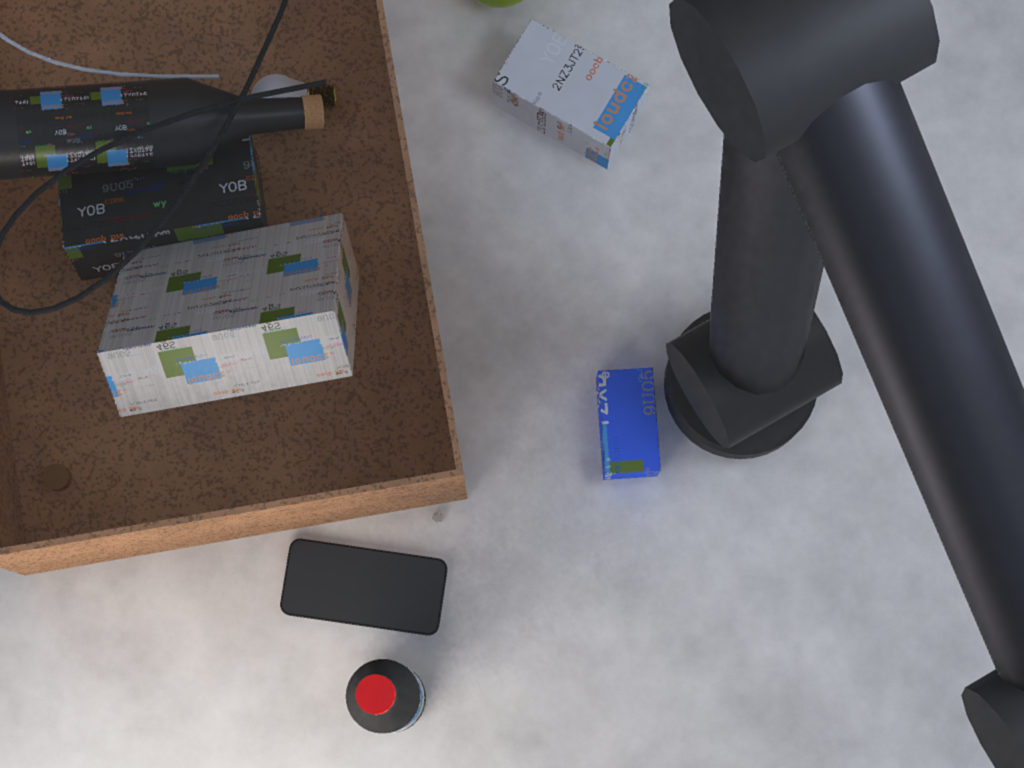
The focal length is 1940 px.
measured depth of the bottle seen at x=385, y=696: 1.48 m
farther from viewpoint the point at x=802, y=11 vs the phone seen at x=364, y=587: the phone seen at x=364, y=587
the box seen at x=232, y=316 depth value: 1.58 m
